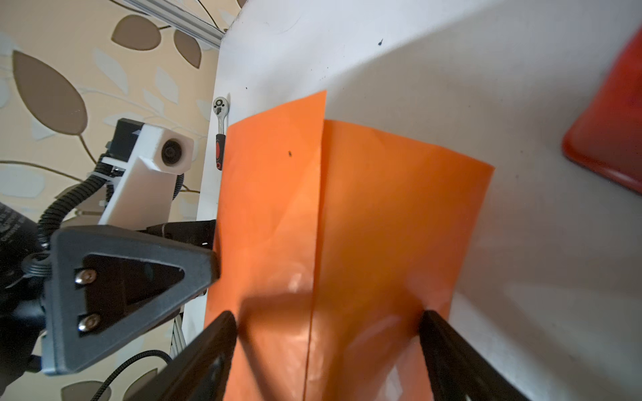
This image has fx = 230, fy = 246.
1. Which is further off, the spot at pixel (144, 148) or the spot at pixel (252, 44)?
the spot at pixel (252, 44)
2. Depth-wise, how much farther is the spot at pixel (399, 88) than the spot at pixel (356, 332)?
7.3 centimetres
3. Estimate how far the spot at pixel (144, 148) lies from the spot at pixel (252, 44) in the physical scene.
32.7 centimetres
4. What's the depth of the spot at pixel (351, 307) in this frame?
7.5 centimetres
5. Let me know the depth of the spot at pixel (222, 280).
11.3 centimetres
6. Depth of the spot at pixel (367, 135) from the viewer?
7.0 centimetres
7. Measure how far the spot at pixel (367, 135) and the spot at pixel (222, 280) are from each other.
9.8 centimetres
